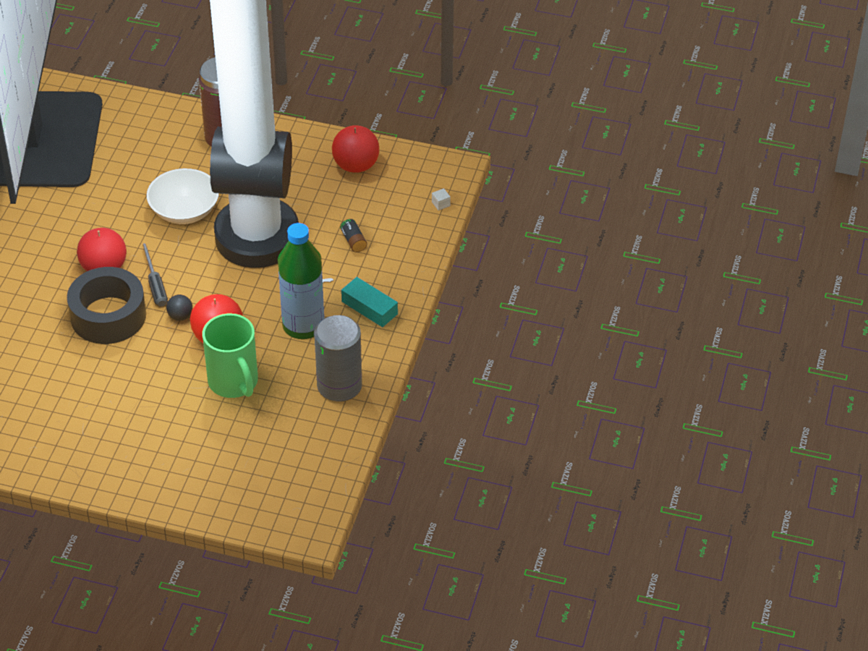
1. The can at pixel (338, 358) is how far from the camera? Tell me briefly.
Depth: 3.10 metres.
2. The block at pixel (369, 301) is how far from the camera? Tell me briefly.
Depth: 3.27 metres.
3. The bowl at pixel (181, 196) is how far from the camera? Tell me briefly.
Depth: 3.45 metres.
